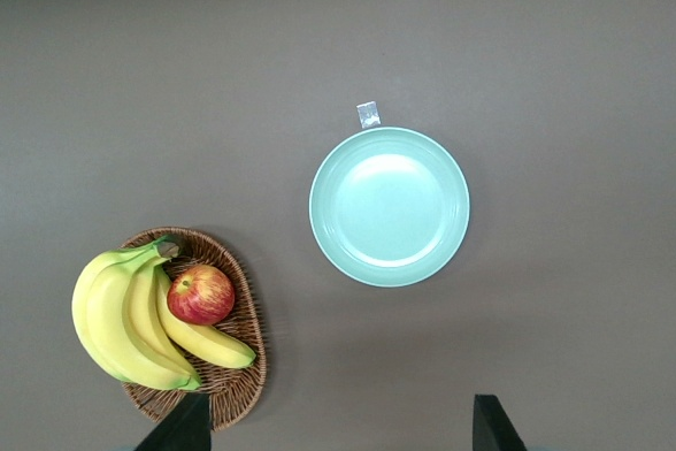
side-to-side offset of the mint-green plate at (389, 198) from fingertips
1. 1.3 inches left
2. 1.3 inches right
-> 2.
To aim at the mint-green plate, must I shift up or down in what my camera sees?
1. down
2. up
-> 2.
How much further along its pointing direction must the tool tip go to reach the level of the mint-green plate?
1. 3.5 inches
2. 7.5 inches
3. 16.2 inches
4. 1.6 inches
-> 3.
